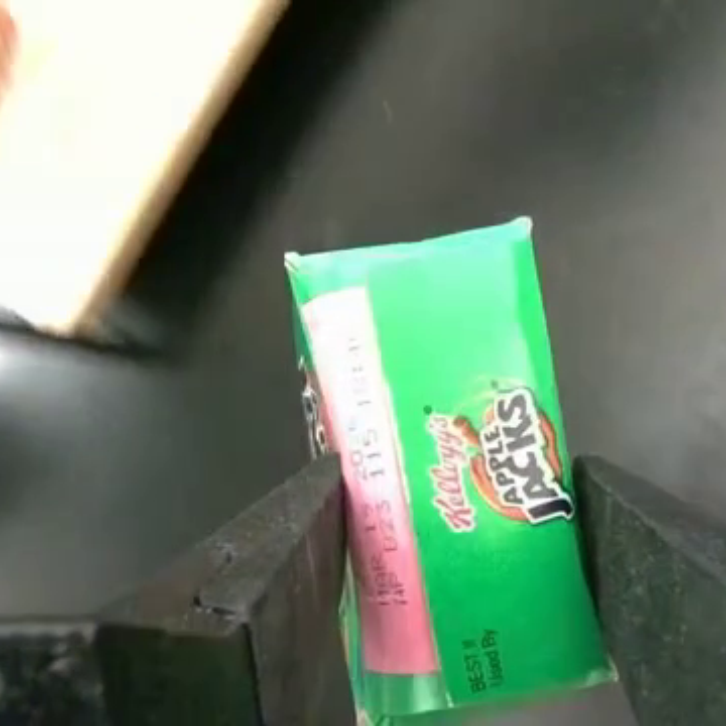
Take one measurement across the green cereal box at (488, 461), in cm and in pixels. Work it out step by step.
Physical size: about 3.2 cm
Endpoints: (348, 485), (565, 448)
Apparent size = sqrt((565 - 348)^2 + (485 - 448)^2) = 220 px
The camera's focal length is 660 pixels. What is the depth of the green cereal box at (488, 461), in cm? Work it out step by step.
Distance from the camera = focal length * physical size / apparent size = 660 * 3.2 / 220 = 9.6 cm
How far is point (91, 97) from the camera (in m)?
0.27
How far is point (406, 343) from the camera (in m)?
0.10
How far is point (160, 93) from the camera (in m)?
0.27
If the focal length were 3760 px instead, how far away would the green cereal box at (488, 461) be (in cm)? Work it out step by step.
Distance from the camera = focal length * physical size / apparent size = 3760 * 3.2 / 220 = 54.7 cm
